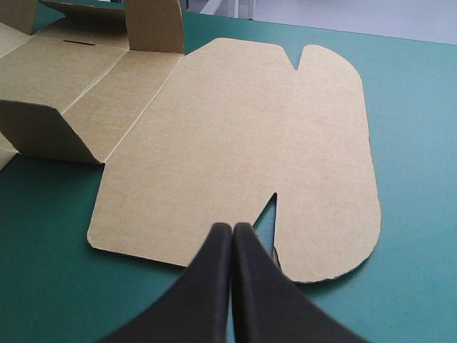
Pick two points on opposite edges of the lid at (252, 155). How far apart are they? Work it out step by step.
True span ~ 28.0 cm
Endpoints: (124, 139), (374, 172)
Span in pixels = sqrt((374 - 124)**2 + (172 - 139)**2) = 252 px
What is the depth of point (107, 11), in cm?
60.2
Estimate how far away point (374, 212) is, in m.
0.341
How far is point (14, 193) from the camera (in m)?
0.339
